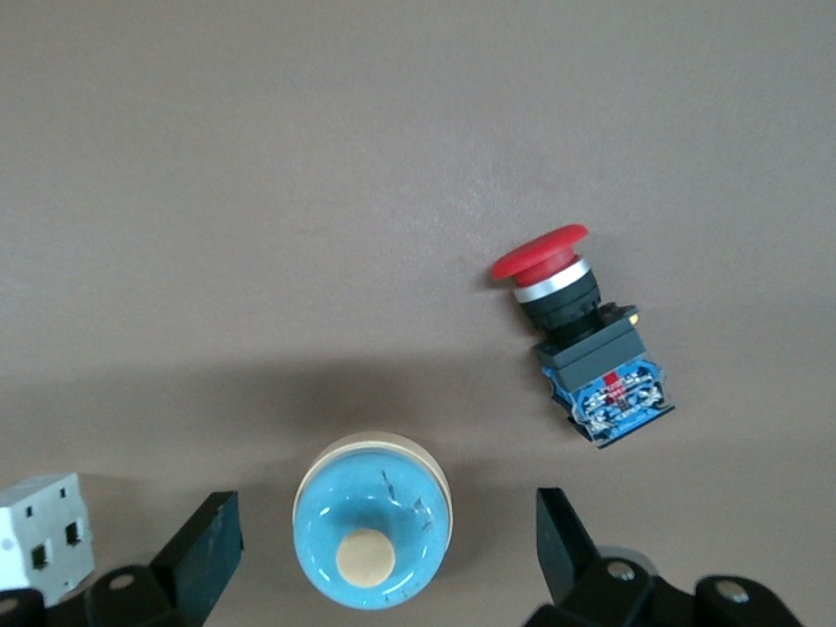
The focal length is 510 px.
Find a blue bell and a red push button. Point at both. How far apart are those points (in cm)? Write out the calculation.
Blue bell: pixel (374, 525), depth ~ 17.4 cm
Red push button: pixel (580, 344), depth ~ 18.0 cm
Offset in the image plane ~ 9.6 cm
Depth offset = 18.0 - 17.4 = 0.6 cm
Distance = sqrt(offset in the image plane**2 + depth offset**2) = sqrt(9.6**2 + 0.6**2) = 9.6 cm
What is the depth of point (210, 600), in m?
0.128
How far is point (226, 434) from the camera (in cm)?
20.9
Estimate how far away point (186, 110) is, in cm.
20.2
